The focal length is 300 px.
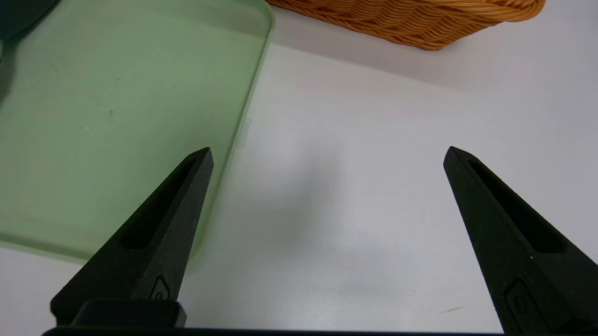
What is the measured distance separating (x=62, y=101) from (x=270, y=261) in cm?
21.4

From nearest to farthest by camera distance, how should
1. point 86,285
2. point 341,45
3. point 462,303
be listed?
point 86,285
point 462,303
point 341,45

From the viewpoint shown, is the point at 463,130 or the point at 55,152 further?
the point at 463,130

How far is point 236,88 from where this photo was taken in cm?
27.1

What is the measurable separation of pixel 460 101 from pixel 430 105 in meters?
0.034

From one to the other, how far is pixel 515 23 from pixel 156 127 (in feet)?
1.335

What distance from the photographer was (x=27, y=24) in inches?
9.91

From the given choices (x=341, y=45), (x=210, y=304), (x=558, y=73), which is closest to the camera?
(x=210, y=304)

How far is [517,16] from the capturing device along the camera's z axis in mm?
231

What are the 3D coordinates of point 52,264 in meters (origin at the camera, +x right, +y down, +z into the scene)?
(-0.174, 0.066, 0.209)

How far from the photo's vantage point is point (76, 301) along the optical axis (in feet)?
0.193

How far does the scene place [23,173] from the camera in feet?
0.735

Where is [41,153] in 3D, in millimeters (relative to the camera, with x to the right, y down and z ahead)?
(-199, -13, 230)

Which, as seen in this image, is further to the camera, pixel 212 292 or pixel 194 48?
pixel 194 48

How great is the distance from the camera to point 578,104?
32.3 centimetres

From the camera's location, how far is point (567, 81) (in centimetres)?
33.1

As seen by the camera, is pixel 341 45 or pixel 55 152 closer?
pixel 55 152

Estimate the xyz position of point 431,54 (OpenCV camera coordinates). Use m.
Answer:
(0.138, -0.122, 0.317)

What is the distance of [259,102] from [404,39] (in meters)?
0.163

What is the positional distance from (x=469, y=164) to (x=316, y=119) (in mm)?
180

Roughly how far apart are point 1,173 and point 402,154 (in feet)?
1.043

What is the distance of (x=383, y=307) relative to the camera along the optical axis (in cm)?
22.9

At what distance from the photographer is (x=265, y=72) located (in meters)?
0.282
